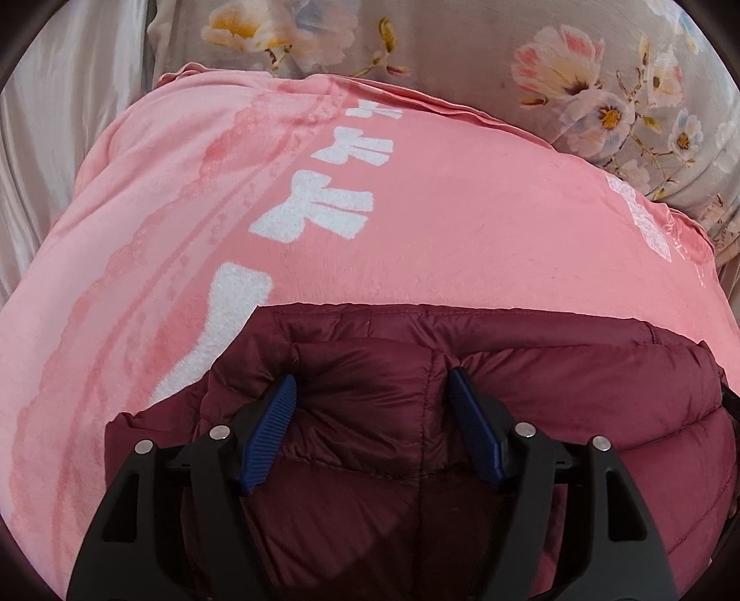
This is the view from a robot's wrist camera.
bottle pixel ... not in view
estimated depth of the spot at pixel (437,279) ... 20.1 centimeters
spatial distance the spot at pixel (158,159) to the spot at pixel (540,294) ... 43.1 centimeters
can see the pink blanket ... yes
